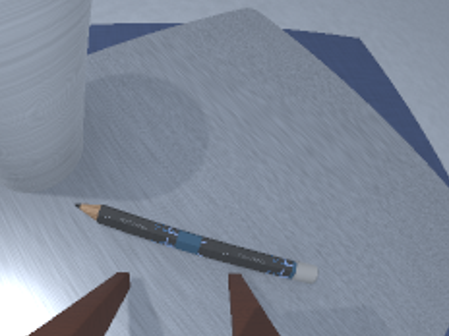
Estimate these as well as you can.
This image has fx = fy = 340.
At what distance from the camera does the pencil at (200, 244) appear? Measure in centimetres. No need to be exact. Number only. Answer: 15
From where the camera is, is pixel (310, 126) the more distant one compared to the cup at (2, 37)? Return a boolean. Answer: true
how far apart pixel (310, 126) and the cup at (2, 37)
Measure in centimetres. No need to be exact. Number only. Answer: 19
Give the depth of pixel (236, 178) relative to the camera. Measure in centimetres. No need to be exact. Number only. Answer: 19
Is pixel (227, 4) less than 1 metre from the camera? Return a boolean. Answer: false
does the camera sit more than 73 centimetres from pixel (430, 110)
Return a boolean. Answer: true
